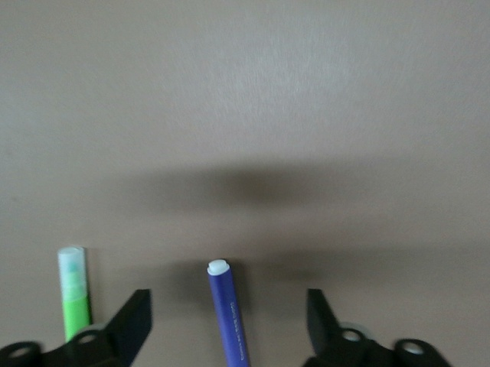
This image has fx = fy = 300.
Q1. From the camera's view, does putting your hand on the right side of the green pen at (x=75, y=290) and pushing move the green pen at (x=75, y=290) toward the purple-blue pen at (x=229, y=313)?
A1. no

Q2. Trimming a strip off just one side edge, which side, right or left, would you crop to cut out the purple-blue pen at (x=229, y=313) but keep the green pen at (x=75, y=290)?
A2. right

